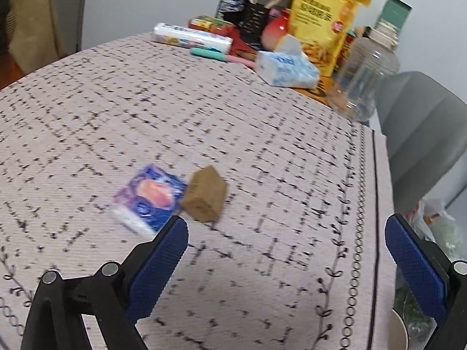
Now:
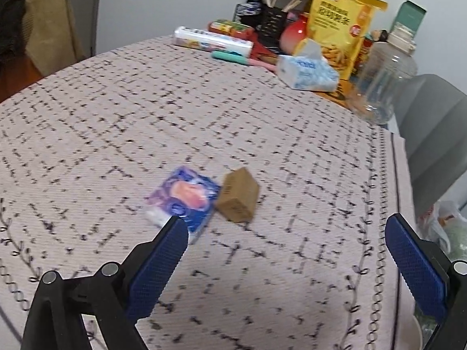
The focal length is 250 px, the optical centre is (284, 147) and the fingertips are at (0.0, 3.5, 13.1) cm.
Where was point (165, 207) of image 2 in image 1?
[130, 206]
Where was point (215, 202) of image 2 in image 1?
[180, 201]
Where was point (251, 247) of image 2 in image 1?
[217, 248]
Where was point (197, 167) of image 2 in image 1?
[166, 165]
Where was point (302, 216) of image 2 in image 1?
[273, 216]
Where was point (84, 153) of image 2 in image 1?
[57, 151]
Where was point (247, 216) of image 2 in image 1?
[213, 215]
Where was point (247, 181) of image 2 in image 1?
[214, 180]
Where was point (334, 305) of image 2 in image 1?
[304, 309]
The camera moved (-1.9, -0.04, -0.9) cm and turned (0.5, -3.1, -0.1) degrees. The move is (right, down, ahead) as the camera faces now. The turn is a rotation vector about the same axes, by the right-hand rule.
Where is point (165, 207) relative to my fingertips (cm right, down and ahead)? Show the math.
Same point in image 1: (130, 206)
Lens distortion: too large to triangulate
Estimated depth ≈ 20.3 cm
Right of the camera ≈ -10.8 cm
Down from the camera ≈ 5.5 cm
From the fingertips = (right, down, depth) - fingertips = (-10.8, 5.5, 20.3) - (0.0, 3.5, 13.1) = (-10.8, 2.0, 7.2) cm
Between the fingers? no
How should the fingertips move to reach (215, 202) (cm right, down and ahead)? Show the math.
Same point in image 1: (180, 201)
Lens distortion: too large to triangulate
Estimated depth ≈ 22.8 cm
Right of the camera ≈ -6.7 cm
Down from the camera ≈ 5.3 cm
From the fingertips = (right, down, depth) - fingertips = (-6.7, 5.3, 22.8) - (0.0, 3.5, 13.1) = (-6.7, 1.8, 9.7) cm
Between the fingers? no
